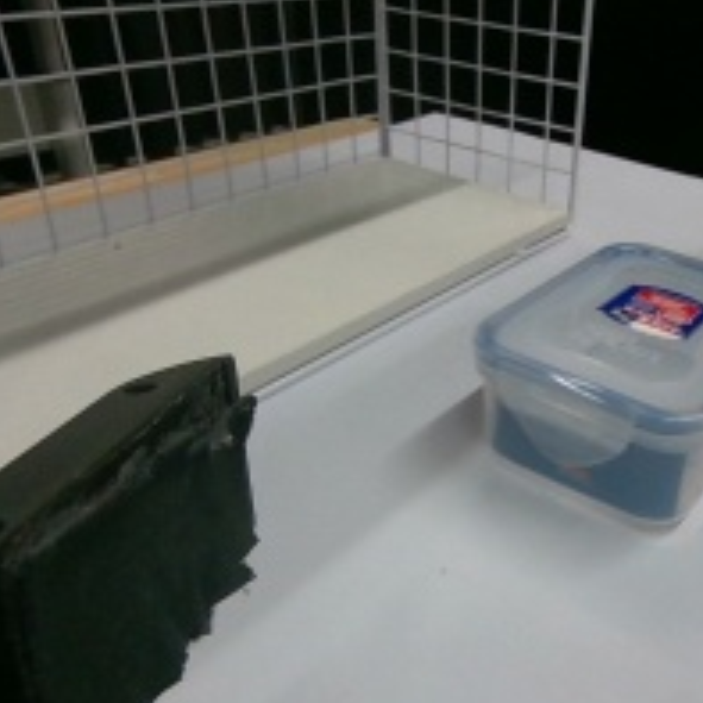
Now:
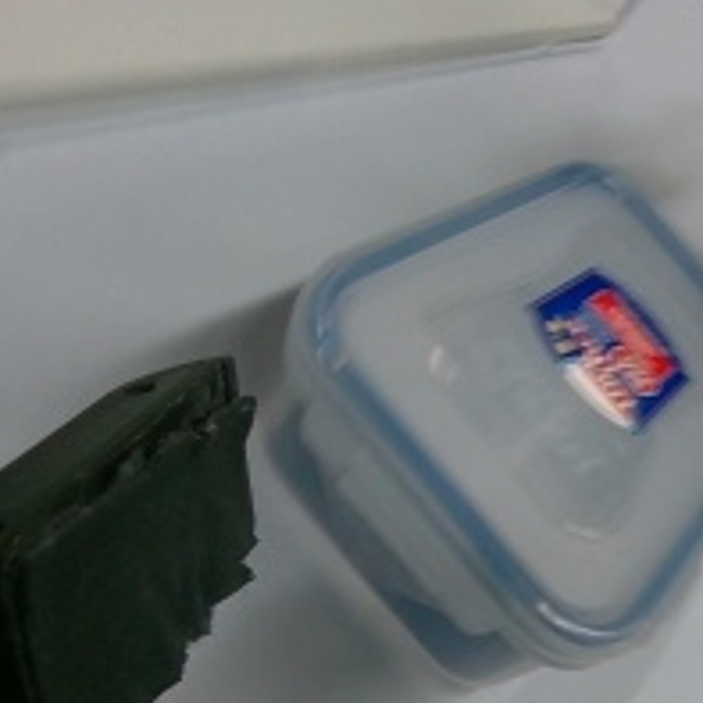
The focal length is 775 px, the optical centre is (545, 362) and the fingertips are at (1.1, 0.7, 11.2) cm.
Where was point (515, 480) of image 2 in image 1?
[617, 371]
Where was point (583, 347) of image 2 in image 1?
[638, 314]
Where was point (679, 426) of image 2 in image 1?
out of view
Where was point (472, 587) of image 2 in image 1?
[609, 418]
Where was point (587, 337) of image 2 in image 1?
[638, 310]
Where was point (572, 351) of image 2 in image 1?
[632, 317]
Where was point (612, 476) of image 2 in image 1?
[677, 357]
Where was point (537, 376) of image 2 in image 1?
[613, 332]
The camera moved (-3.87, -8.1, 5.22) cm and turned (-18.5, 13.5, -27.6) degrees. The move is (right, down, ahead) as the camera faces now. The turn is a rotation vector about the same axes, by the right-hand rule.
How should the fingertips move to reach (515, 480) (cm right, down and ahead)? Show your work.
In image 1: (617, 371)
Lens distortion: small
With the camera's turn undone = (617, 371) rotated by (18.5, -13.5, 27.6) degrees = (487, 111)
Parallax in y = 111 − 480 = -369 px
Pixels from centre = 111 − 362 = -251 px
Depth = (focal length × move down − pixels from centre × move ahead) / parallax = (775 × (-8.1) − (-251) × 5.22) / (-369) = (-6277.5 − (-1310.22)) / (-369) = -4967.28 / (-369) = 13.5 cm
Right of the camera = (x − centre x) × depth / focal length = (515 − 545) × 13.5 / 775 = -0.5 cm
Down from the camera = (y − centre y) × depth / focal length = (480 − 362) × 13.5 / 775 = 2.1 cm
Offset = (right, down, depth) − fingertips = (-0.5, 2.1, 13.5) − (1.1, 0.7, 11.2) = (-1.6, 1.4, 2.3) cm
Would the fingertips close on that exact spot? no
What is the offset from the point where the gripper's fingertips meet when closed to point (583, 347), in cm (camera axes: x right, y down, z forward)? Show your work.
In image 1: (638, 314)
Lens distortion: small
With the camera's turn undone = (638, 314) rotated by (18.5, -13.5, 27.6) degrees = (535, 67)
Parallax in y = 67 − 347 = -280 px
Pixels from centre = 67 − 362 = -295 px
Depth = (focal length × move down − pixels from centre × move ahead) / parallax = (775 × (-8.1) − (-295) × 5.22) / (-280) = (-6277.5 − (-1539.9)) / (-280) = -4737.6 / (-280) = 16.9 cm
Right of the camera = (x − centre x) × depth / focal length = (583 − 545) × 16.9 / 775 = 0.8 cm
Down from the camera = (y − centre y) × depth / focal length = (347 − 362) × 16.9 / 775 = -0.3 cm
Offset = (right, down, depth) − fingertips = (0.8, -0.3, 16.9) − (1.1, 0.7, 11.2) = (-0.3, -1.0, 5.7) cm
Would the fingertips close on that exact spot? no
